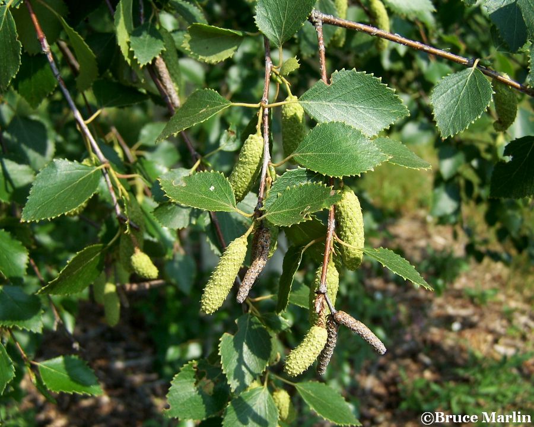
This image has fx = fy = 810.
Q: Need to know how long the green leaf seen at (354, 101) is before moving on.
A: ~3.8 centimeters
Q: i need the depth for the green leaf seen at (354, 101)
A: ~29.0 centimeters
